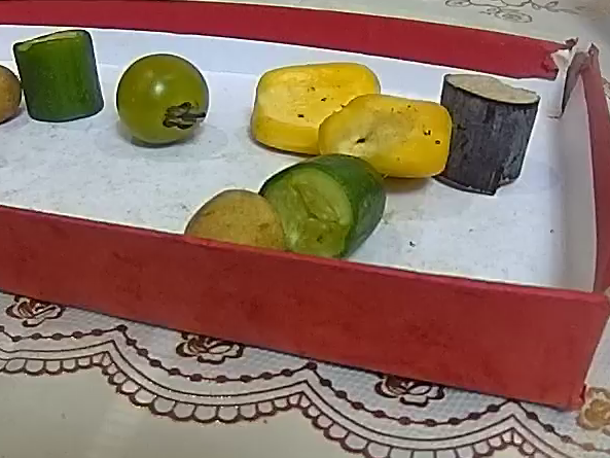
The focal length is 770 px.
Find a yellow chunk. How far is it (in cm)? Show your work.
Position in the image: (388, 133)
Edges: (321, 126), (449, 144)
Span in pixels = √((449 - 321)² + (144 - 126)²) = 129 px
Actual span ≈ 4.1 cm
Distance from the camera = focal length × actual span / span in pixels = 770 × 4.1 / 129 = 24.5 cm
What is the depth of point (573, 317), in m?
0.160
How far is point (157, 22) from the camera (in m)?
0.346
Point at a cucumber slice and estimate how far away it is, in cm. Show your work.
Position in the image: (331, 202)
Edges: (307, 159), (353, 250)
Span in pixels = √((353 - 307)² + (250 - 159)²) = 102 px
Actual span ≈ 2.8 cm
Distance from the camera = focal length × actual span / span in pixels = 770 × 2.8 / 102 = 21.1 cm
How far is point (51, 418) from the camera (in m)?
0.179
